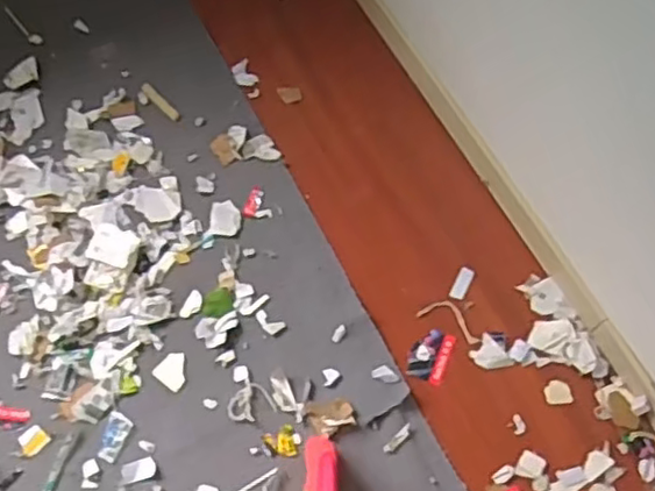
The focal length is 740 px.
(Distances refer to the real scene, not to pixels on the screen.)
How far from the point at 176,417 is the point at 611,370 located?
0.805 meters

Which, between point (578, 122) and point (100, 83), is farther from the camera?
point (100, 83)

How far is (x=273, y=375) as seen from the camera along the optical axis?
1.378 meters

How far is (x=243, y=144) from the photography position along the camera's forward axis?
1.522 metres

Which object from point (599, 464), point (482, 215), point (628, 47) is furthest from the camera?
point (482, 215)

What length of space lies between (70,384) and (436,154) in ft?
2.747

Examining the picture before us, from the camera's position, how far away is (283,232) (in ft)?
4.828

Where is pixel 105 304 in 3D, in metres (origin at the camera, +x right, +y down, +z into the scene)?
(-0.431, 0.114, 1.434)

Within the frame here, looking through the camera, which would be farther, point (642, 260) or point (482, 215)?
point (482, 215)

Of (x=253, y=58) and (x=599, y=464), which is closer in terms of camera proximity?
(x=599, y=464)

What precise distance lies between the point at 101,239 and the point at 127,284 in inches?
4.27

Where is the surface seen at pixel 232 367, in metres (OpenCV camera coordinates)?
(-0.180, 0.229, 1.389)

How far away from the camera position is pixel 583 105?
1.050 metres

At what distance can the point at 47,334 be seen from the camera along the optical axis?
1.416 meters

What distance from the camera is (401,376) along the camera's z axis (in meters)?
1.361

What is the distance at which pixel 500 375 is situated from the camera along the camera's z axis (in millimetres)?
1361

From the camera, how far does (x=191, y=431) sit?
135.2 centimetres

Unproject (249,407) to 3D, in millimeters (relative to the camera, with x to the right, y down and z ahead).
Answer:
(-144, 300, 1359)

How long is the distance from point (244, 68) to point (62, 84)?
39.1 centimetres

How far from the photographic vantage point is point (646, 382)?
128.1cm

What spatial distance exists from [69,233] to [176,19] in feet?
1.707

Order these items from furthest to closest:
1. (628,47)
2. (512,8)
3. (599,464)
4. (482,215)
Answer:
(482,215) > (599,464) > (512,8) > (628,47)

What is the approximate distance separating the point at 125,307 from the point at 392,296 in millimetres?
519
